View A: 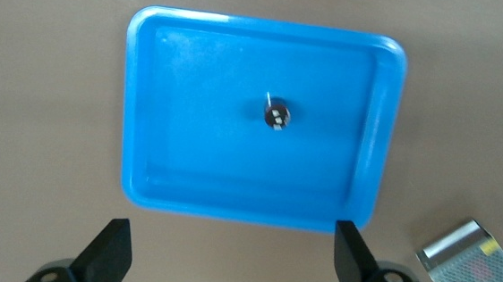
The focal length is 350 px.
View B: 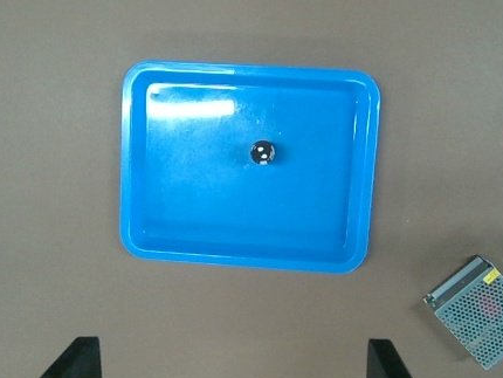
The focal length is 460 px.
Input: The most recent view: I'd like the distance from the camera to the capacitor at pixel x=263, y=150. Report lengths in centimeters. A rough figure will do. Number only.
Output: 57
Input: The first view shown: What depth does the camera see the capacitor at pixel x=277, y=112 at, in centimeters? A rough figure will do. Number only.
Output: 41
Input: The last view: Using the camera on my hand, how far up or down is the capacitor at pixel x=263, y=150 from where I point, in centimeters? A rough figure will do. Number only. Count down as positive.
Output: -8
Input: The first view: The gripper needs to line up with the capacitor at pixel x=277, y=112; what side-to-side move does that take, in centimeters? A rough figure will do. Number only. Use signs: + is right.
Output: 4
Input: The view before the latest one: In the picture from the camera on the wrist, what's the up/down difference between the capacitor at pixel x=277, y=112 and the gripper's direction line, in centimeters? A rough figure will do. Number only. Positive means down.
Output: -4
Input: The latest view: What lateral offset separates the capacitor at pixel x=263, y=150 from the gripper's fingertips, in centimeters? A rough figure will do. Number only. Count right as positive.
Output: 1
